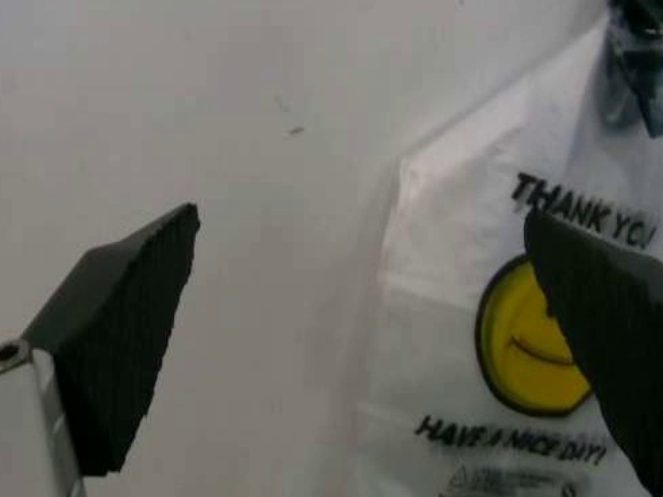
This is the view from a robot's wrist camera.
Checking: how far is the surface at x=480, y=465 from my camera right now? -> Estimated at 15.0 inches.
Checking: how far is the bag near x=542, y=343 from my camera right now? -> Estimated at 14.3 inches.
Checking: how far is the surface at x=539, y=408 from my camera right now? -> Estimated at 15.1 inches.
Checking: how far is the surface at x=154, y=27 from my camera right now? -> Estimated at 12.4 inches.
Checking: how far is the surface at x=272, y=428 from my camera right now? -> Estimated at 16.6 inches.
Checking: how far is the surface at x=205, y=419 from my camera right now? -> Estimated at 16.1 inches.
